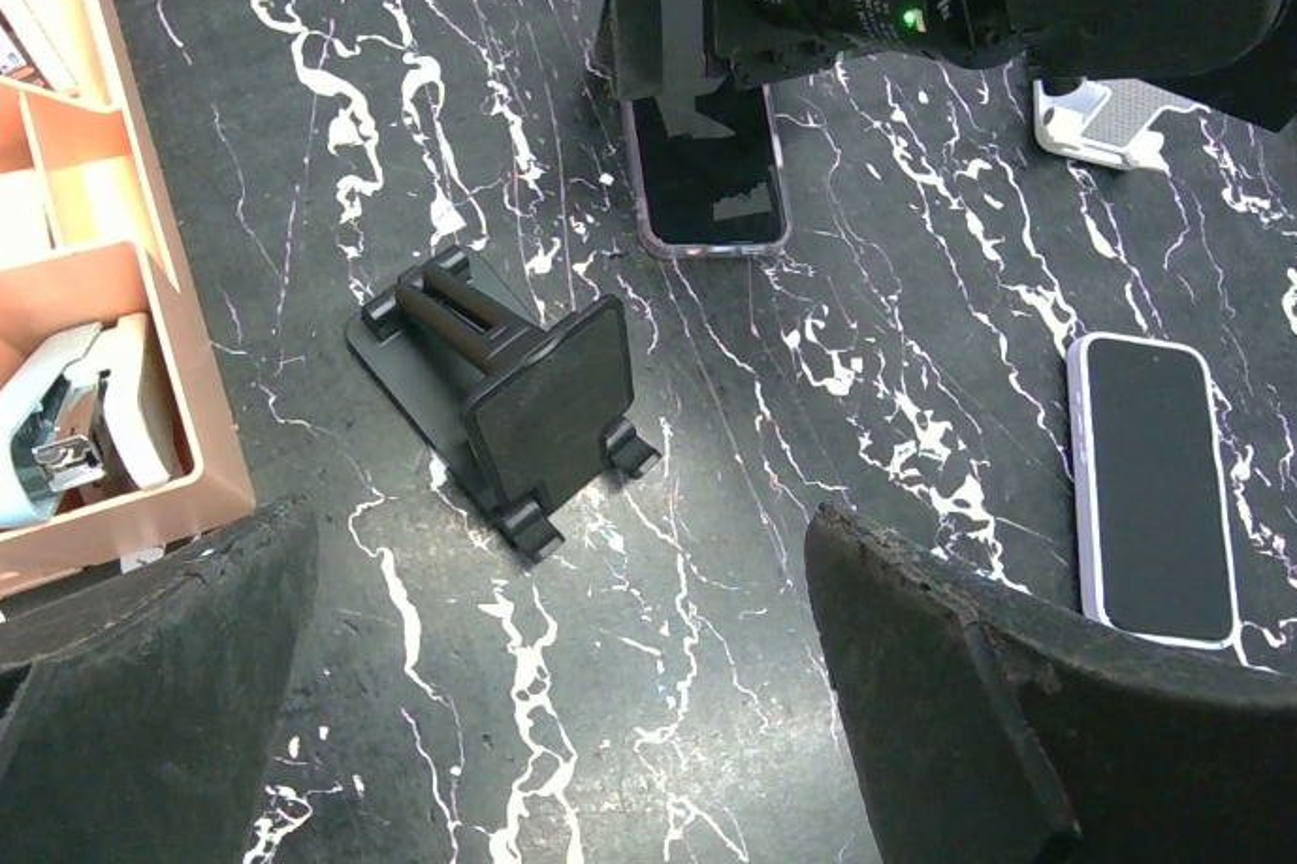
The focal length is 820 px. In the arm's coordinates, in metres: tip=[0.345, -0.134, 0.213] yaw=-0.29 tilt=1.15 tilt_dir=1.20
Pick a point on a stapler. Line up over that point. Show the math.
Stapler: at (53, 432)
Where the gripper would land: (475, 586)
Error right in the image ≈ -0.131 m
Error up in the image ≈ 0.036 m
Image right, in the arm's axes = (cos(yaw), sin(yaw)) = (cos(-0.29), sin(-0.29)) = (0.958, -0.286)
Image up, in the arm's axes = (-sin(yaw), cos(yaw)) = (0.286, 0.958)
Move = error right × image right + error up × image up = -0.131 × (0.958, -0.286) + 0.036 × (0.286, 0.958) = (-0.115, 0.072) m
New position = tip + move = (0.345, -0.134) + (-0.115, 0.072) = (0.230, -0.062) m
Distance to move = √((-0.115)² + 0.072²) = 0.136 m
Lined up before moving (within 0.02 m)? 0.136 ≥ 0.02, so no
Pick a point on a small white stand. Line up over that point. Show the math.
Small white stand: at (1107, 121)
Where the gripper would land: (475, 586)
Error right in the image ≈ 0.322 m
Error up in the image ≈ 0.244 m
Image right, in the arm's axes = (cos(yaw), sin(yaw)) = (cos(-0.29), sin(-0.29)) = (0.958, -0.286)
Image up, in the arm's axes = (-sin(yaw), cos(yaw)) = (0.286, 0.958)
Move = error right × image right + error up × image up = 0.322 × (0.958, -0.286) + 0.244 × (0.286, 0.958) = (0.378, 0.142) m
New position = tip + move = (0.345, -0.134) + (0.378, 0.142) = (0.723, 0.008) m
Distance to move = √(0.378² + 0.142²) = 0.404 m
Lined up before moving (within 0.02 m)? 0.404 ≥ 0.02, so no
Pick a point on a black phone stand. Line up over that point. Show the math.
Black phone stand: at (528, 403)
Where the gripper would land: (475, 586)
Error right in the image ≈ 0.009 m
Error up in the image ≈ 0.055 m
Image right, in the arm's axes = (cos(yaw), sin(yaw)) = (cos(-0.29), sin(-0.29)) = (0.958, -0.286)
Image up, in the arm's axes = (-sin(yaw), cos(yaw)) = (0.286, 0.958)
Move = error right × image right + error up × image up = 0.009 × (0.958, -0.286) + 0.055 × (0.286, 0.958) = (0.024, 0.050) m
New position = tip + move = (0.345, -0.134) + (0.024, 0.050) = (0.369, -0.084) m
Distance to move = √(0.024² + 0.050²) = 0.055 m
Lined up before moving (within 0.02 m)? 0.055 ≥ 0.02, so no
